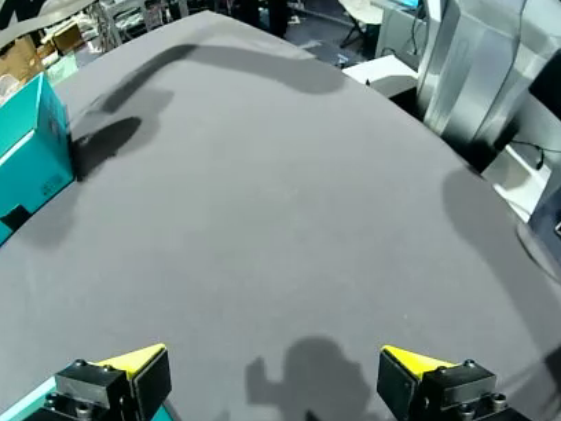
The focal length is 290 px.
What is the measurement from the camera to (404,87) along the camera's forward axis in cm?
96.1

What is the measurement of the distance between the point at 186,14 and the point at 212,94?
2794mm

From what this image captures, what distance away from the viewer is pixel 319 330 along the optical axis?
12.50 inches

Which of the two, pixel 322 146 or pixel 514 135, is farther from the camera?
pixel 514 135

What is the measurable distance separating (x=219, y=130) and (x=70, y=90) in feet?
2.087

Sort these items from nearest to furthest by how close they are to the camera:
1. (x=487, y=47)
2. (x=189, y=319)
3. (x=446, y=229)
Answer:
(x=189, y=319), (x=446, y=229), (x=487, y=47)

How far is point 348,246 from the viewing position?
14.79 inches

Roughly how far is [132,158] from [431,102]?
0.797m

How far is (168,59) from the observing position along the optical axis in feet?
2.271

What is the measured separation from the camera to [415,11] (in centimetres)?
99.8

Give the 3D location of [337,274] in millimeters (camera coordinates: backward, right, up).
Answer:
(-355, 72, -80)

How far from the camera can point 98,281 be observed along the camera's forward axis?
35.7 cm

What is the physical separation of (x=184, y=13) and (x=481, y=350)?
3.387 meters

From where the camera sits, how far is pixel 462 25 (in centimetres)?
50.4

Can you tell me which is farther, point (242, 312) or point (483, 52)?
point (483, 52)

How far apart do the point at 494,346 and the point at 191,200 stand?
488 millimetres

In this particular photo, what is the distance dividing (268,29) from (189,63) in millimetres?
2287

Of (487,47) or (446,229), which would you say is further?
(487,47)

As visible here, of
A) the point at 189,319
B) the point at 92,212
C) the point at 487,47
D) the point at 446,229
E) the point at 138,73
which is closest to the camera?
the point at 189,319

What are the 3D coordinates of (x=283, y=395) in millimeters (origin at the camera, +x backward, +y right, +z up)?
(-277, 3, -205)

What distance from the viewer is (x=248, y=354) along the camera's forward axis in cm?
30.5

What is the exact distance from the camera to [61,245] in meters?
0.391

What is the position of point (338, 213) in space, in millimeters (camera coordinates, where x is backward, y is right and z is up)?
(-404, 82, -4)
